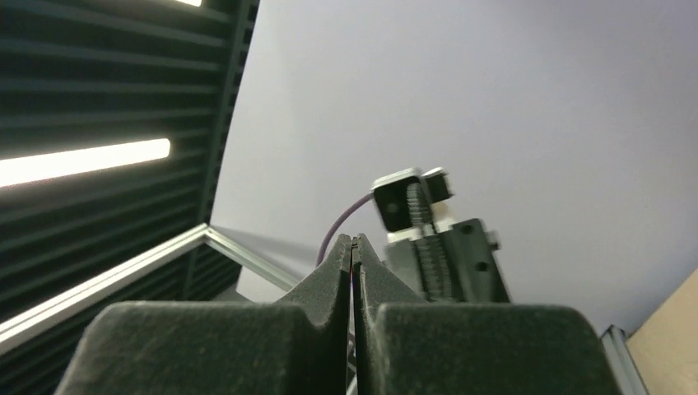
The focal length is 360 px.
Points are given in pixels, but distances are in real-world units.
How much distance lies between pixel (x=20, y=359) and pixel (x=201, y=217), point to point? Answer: Somewhere around 145.1 cm.
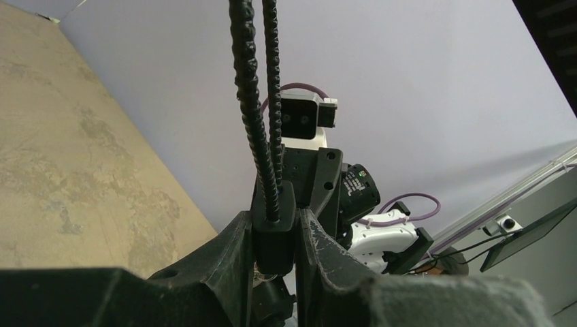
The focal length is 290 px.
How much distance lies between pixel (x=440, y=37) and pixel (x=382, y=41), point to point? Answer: Somewhere around 14.0 cm.
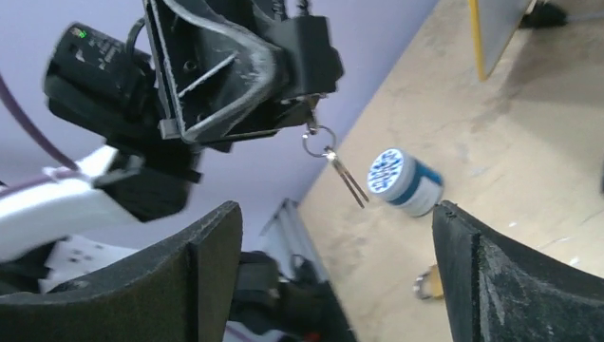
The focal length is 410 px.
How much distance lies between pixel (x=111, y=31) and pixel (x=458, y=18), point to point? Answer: Somewhere around 53.0 cm.
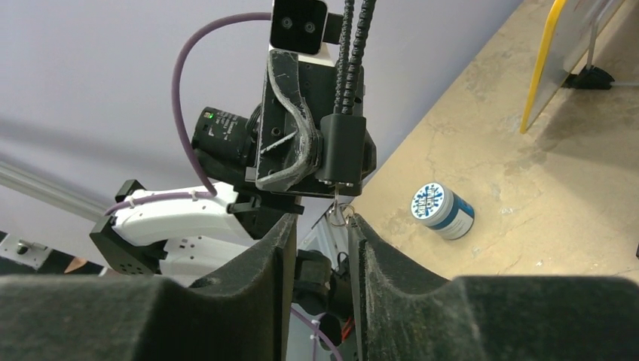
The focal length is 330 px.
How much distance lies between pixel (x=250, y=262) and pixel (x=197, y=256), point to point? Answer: Somewhere around 43.4 cm.
